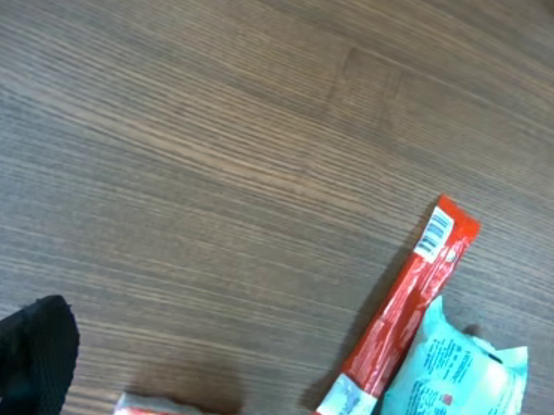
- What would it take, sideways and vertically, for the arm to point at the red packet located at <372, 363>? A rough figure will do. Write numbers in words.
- thirty-two millimetres to the right, then one hundred sixty-nine millimetres down
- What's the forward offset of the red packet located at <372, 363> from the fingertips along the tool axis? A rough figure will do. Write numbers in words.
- one hundred thirty-two millimetres
